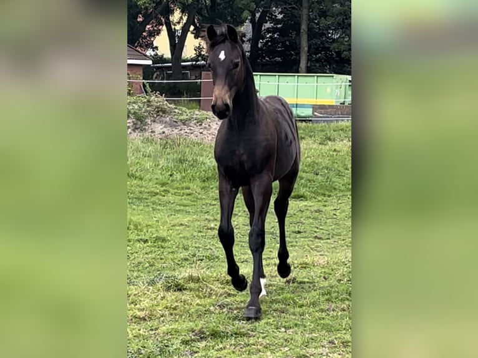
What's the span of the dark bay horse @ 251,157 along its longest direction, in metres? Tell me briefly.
From one end to the other, the dark bay horse @ 251,157 is roughly 1.65m.
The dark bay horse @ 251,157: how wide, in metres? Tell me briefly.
For the dark bay horse @ 251,157, the width is 0.47m.
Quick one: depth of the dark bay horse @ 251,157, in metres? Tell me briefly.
The dark bay horse @ 251,157 appears at a camera distance of 4.81m.
